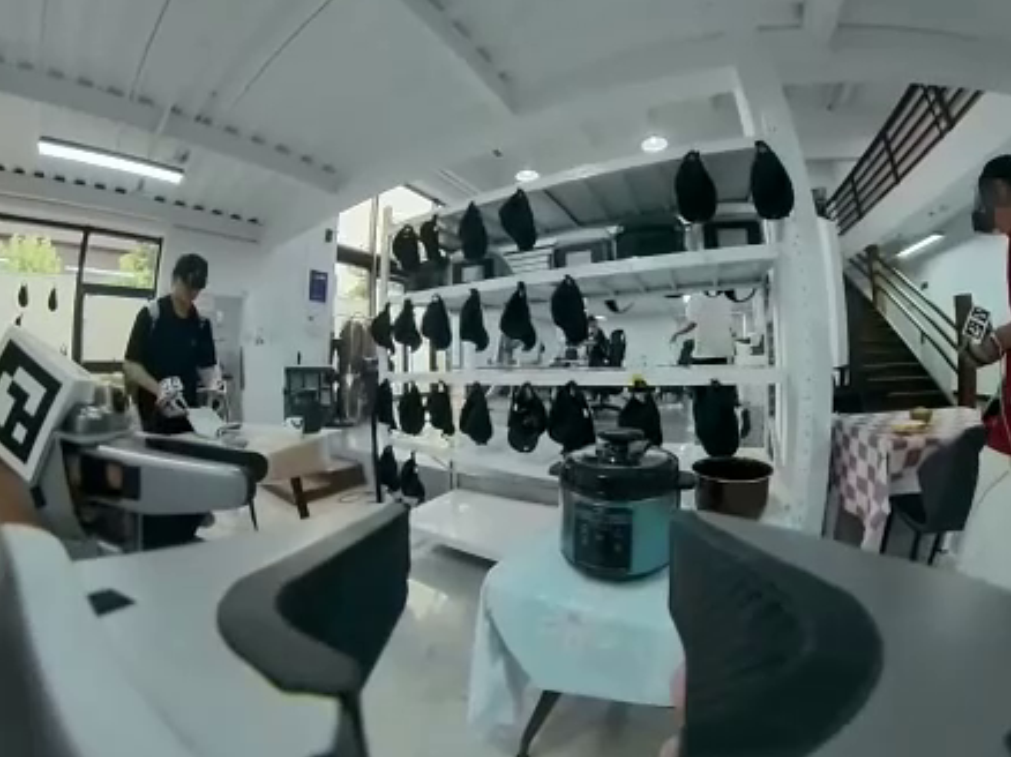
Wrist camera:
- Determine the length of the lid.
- 8.8 in
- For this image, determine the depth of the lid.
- 24.6 in
